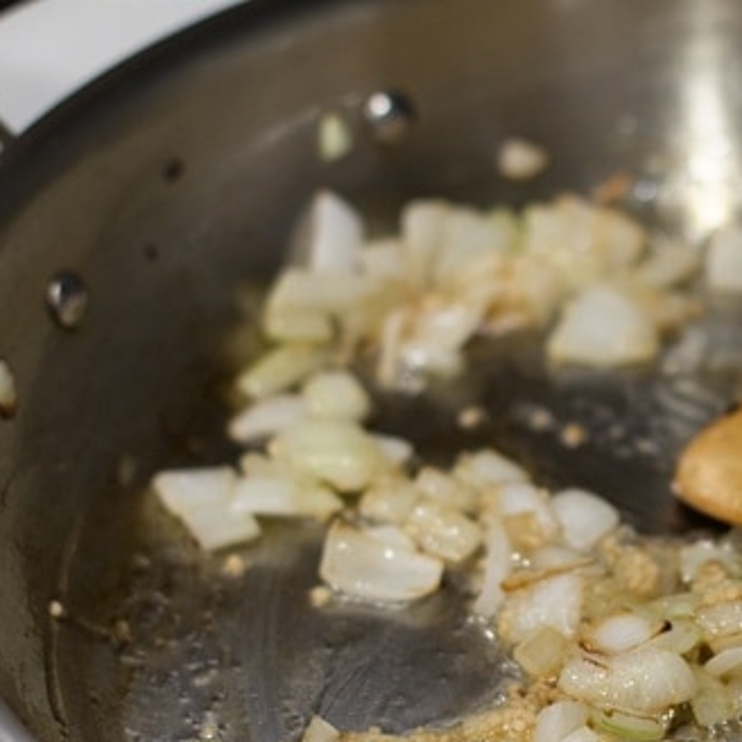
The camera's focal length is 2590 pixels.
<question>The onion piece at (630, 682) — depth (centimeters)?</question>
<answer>About 38.7 centimeters</answer>
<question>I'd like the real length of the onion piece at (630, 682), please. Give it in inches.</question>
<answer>About 0.8 inches</answer>
